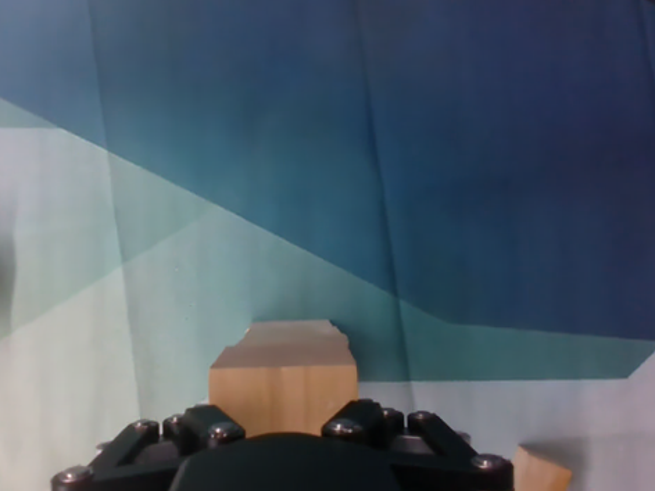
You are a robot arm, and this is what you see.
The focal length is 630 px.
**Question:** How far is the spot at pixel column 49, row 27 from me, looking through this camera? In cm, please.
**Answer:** 47.8 cm

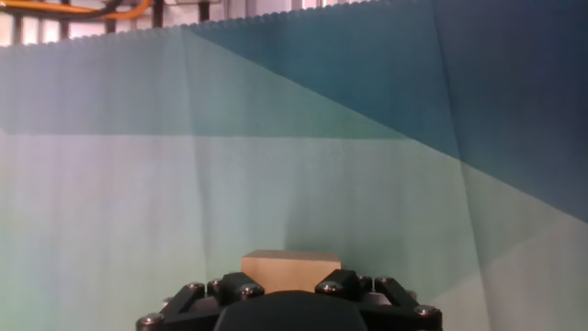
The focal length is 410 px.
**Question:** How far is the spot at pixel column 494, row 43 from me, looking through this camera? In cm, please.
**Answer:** 34.7 cm

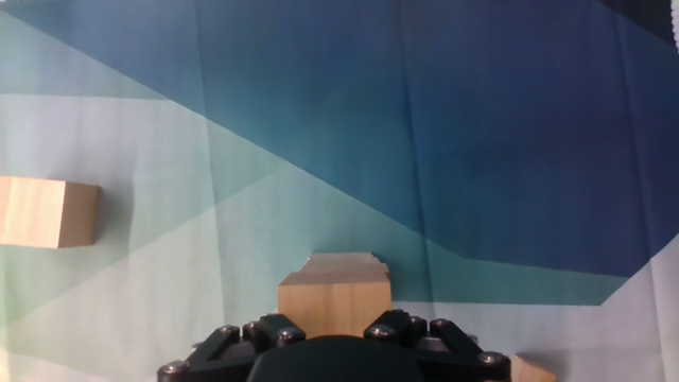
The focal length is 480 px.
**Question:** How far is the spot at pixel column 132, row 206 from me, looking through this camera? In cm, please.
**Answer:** 48.1 cm

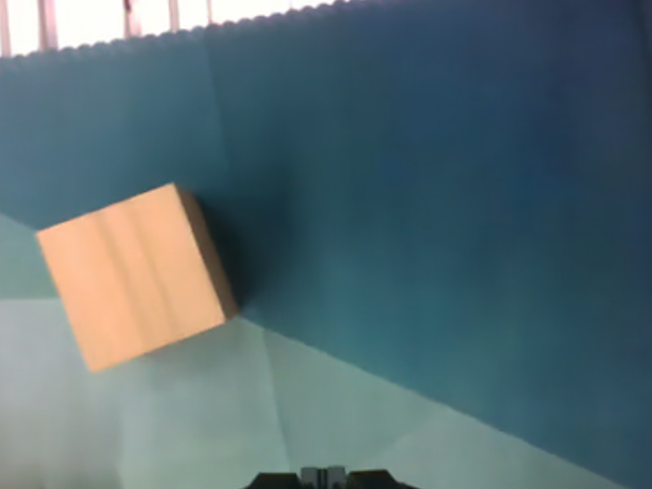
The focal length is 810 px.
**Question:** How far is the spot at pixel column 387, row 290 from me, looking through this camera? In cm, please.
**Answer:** 38.5 cm

